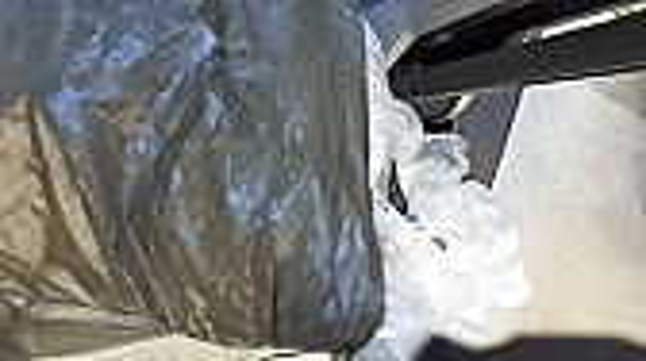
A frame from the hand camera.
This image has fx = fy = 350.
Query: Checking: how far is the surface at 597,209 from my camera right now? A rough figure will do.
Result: about 114 cm
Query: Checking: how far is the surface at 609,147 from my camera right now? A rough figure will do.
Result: about 113 cm
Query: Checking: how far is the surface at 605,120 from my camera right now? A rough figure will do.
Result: about 111 cm
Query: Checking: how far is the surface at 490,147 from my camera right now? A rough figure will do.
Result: about 54 cm
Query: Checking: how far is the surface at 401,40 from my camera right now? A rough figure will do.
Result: about 25 cm
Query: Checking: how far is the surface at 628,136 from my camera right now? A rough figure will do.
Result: about 116 cm
